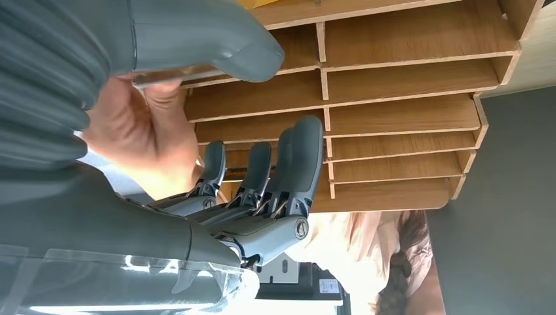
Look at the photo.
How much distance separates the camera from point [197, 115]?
7.6 inches

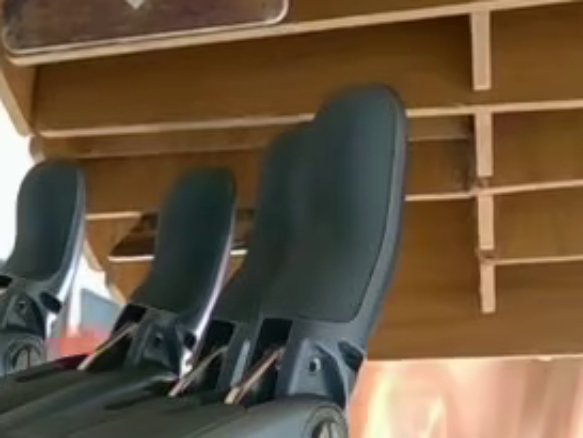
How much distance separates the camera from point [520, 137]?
8.2 inches

